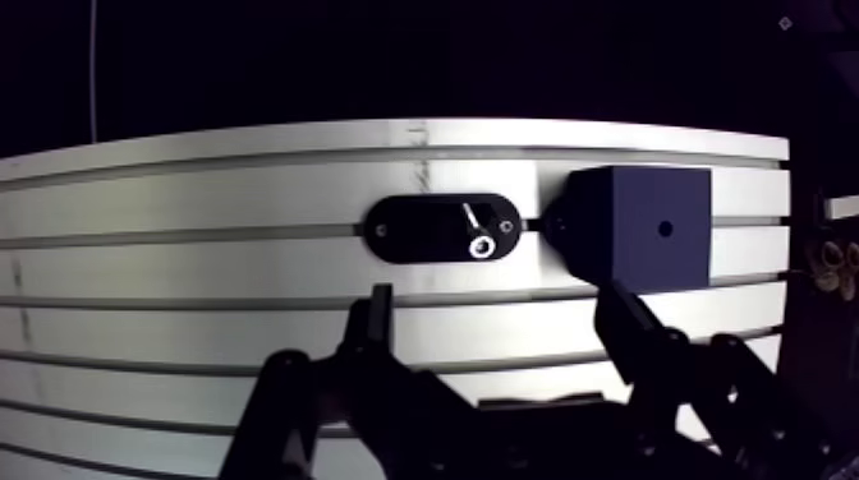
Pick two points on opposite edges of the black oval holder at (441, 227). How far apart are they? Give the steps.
Actual size ≈ 4.4 cm
Edges: (439, 195), (441, 262)
Apparent size = √((441 - 439)² + (262 - 195)²) = 67 px
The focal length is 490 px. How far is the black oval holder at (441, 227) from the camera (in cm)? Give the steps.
Distance from the camera = focal length · actual size / apparent size = 490 · 4.4 / 67 = 32.2 cm
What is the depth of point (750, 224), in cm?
34.8
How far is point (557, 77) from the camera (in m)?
0.332
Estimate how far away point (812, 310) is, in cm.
137.9
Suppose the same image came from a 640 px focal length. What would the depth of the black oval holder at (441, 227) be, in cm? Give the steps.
Distance from the camera = focal length · actual size / apparent size = 640 · 4.4 / 67 = 42.0 cm
